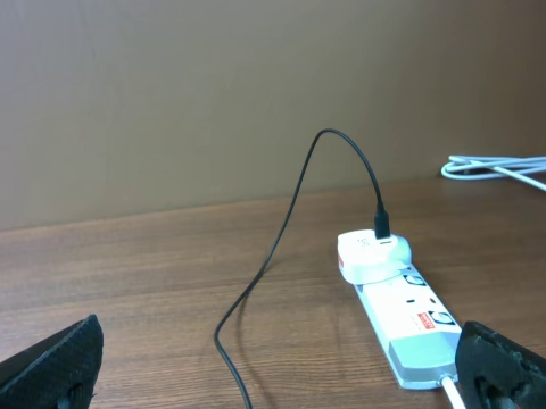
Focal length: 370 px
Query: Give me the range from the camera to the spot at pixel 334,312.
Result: 36.5 centimeters
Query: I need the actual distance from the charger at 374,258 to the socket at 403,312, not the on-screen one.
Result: 5.6 centimeters
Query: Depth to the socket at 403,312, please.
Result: 31.9 centimeters
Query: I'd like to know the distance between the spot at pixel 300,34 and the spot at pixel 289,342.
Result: 42.2 centimeters
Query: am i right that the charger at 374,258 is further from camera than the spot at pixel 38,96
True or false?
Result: False
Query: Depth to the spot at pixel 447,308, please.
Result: 35.1 centimeters
